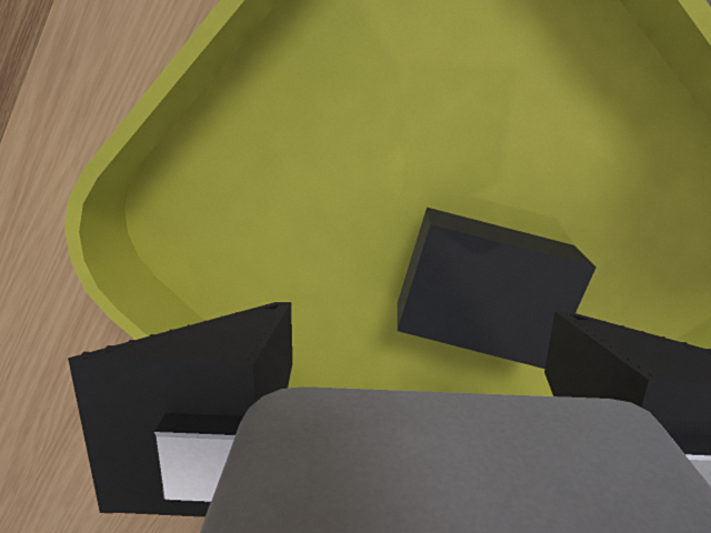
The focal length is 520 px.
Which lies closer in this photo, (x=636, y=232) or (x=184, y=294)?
(x=636, y=232)

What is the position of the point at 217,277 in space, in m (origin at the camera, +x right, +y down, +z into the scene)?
(-0.053, 0.004, 0.200)

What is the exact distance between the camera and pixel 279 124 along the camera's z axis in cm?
17.8

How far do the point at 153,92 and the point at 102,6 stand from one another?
0.05m

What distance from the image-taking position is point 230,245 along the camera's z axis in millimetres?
195

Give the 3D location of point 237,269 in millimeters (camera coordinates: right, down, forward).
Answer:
(-45, 1, 198)

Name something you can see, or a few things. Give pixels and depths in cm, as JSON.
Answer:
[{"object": "tray", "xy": [470, 127], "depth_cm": 17.4}, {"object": "block", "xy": [489, 287], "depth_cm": 17.0}]

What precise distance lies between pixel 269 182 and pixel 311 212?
1.8cm

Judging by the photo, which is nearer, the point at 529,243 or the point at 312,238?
the point at 529,243

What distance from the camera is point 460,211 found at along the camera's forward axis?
0.18 m

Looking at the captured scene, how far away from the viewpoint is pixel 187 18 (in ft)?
0.56

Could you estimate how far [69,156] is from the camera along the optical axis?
0.19 m

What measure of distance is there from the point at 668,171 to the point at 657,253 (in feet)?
0.10

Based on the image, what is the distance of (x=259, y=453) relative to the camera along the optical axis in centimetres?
6.7

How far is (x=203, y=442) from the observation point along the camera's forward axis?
85mm

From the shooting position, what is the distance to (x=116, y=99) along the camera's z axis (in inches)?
7.18

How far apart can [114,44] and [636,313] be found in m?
0.21

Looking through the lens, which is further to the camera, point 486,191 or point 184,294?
point 184,294
